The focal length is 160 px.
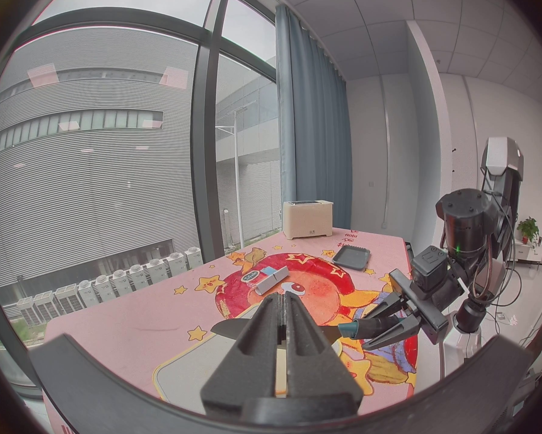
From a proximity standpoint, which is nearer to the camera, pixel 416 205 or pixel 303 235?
pixel 303 235

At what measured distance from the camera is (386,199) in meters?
2.232

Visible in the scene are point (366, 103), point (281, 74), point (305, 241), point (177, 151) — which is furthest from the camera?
point (366, 103)

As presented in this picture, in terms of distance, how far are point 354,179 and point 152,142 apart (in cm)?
278.0

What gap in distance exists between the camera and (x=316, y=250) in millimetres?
587

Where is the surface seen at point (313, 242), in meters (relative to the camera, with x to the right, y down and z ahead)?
(0.183, 0.112, 0.662)

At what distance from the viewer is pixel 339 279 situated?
15.61 inches

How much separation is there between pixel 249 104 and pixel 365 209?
7.998 feet

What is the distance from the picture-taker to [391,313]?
165 mm

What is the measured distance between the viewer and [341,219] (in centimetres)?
218.3

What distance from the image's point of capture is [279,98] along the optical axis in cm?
101.4

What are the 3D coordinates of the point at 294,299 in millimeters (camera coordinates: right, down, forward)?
(12, 43, 77)

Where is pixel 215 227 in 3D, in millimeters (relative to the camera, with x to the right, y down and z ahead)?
(-293, 58, 818)

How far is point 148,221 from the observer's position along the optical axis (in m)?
0.686

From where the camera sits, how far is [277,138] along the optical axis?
131.1 centimetres

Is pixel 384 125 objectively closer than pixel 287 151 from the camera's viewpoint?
No

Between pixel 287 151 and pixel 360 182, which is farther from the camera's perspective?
pixel 360 182

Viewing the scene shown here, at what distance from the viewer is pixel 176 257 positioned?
81.6 centimetres

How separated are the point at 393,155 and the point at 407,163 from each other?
0.261 metres

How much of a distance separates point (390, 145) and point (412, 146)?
365 mm

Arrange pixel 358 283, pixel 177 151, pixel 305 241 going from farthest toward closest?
pixel 177 151 > pixel 305 241 > pixel 358 283

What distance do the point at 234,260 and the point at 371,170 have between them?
2.681 meters

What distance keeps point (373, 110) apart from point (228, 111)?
2.524m
